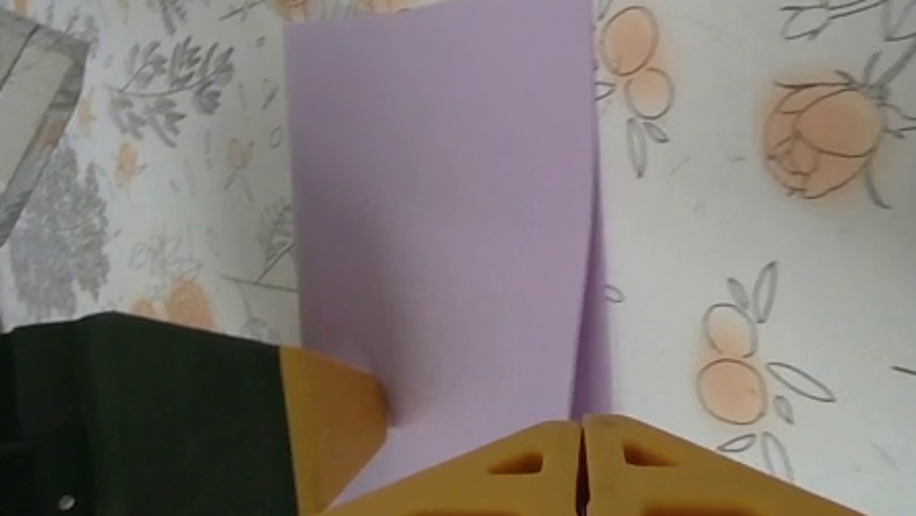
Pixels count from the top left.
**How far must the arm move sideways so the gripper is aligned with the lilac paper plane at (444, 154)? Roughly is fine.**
Left 1 in

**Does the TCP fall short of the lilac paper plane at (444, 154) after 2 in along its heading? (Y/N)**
Y

